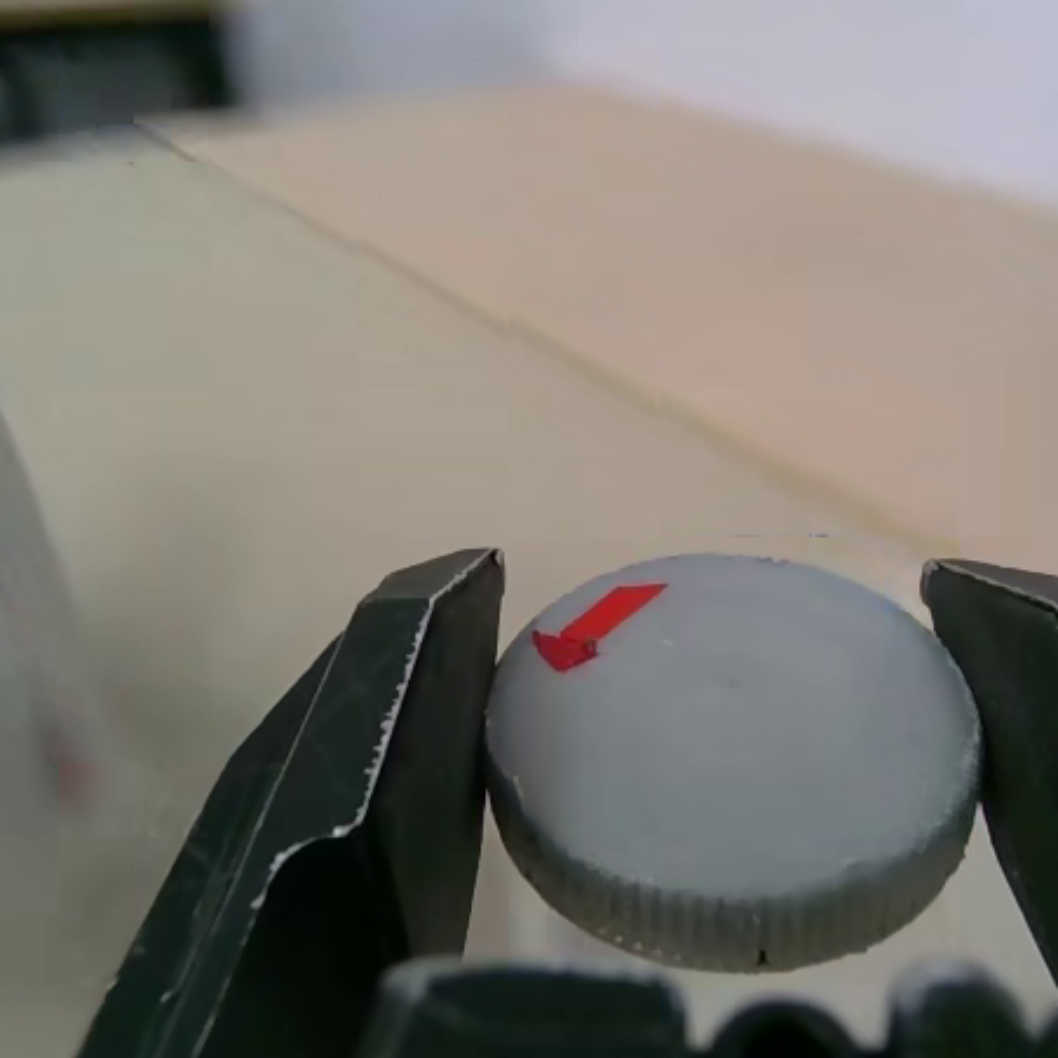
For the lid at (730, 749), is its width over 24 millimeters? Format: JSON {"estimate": true}
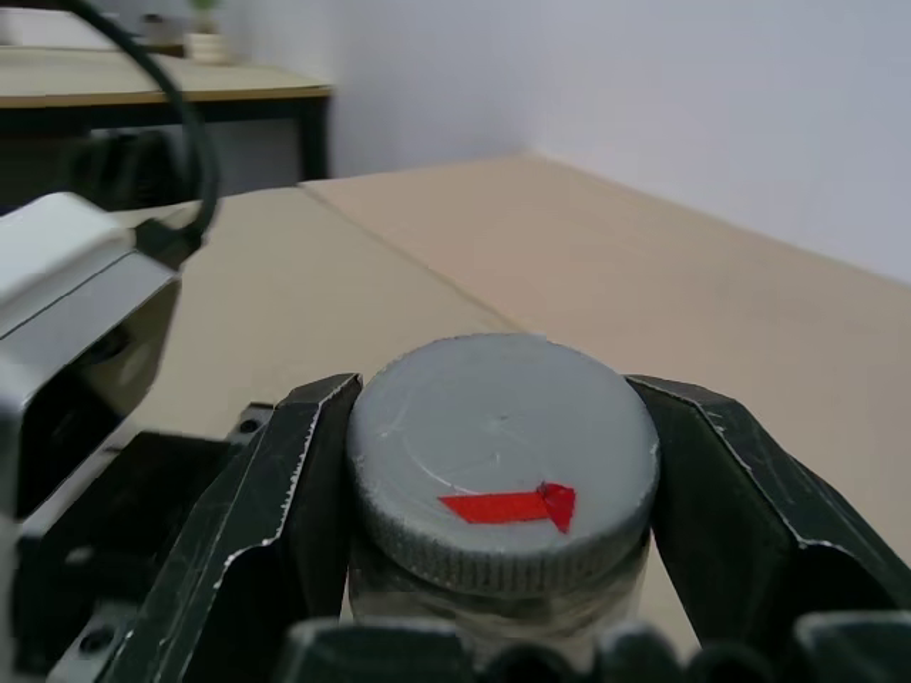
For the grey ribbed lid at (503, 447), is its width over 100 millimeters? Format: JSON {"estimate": false}
